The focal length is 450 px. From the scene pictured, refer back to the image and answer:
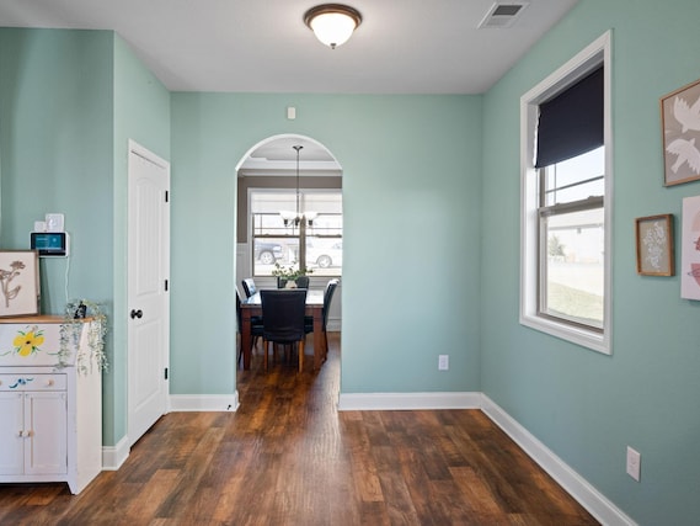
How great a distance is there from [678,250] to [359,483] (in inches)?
76.5

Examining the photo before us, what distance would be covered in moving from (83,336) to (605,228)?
2.81 metres

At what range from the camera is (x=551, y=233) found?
293 centimetres

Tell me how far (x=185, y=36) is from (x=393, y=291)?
7.94ft

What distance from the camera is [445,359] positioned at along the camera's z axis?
385 centimetres

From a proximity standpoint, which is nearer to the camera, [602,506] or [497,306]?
[602,506]

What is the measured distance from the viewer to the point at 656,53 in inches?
74.0

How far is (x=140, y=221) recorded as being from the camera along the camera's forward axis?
308 cm

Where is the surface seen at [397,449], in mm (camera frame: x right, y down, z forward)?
(320, 1250, 3022)

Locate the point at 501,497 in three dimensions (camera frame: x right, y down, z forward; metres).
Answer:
(0.81, 1.25, 2.43)

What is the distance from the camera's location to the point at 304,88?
11.9 ft

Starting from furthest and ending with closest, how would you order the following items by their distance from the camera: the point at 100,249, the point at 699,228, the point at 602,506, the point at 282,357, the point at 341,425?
the point at 282,357
the point at 341,425
the point at 100,249
the point at 602,506
the point at 699,228

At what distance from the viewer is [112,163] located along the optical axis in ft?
8.75

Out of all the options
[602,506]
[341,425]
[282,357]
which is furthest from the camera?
[282,357]

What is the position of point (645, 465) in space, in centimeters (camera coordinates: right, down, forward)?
(126, 86, 196)

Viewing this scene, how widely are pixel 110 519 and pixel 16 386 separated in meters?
0.87

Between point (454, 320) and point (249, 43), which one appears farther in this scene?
point (454, 320)

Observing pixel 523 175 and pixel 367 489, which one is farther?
pixel 523 175

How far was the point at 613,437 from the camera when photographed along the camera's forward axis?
2168 mm

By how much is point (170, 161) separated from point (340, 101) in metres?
1.50

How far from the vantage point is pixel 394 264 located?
3.83 metres

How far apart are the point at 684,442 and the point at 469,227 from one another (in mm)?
2346

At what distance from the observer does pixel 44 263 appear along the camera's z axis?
2.63 m
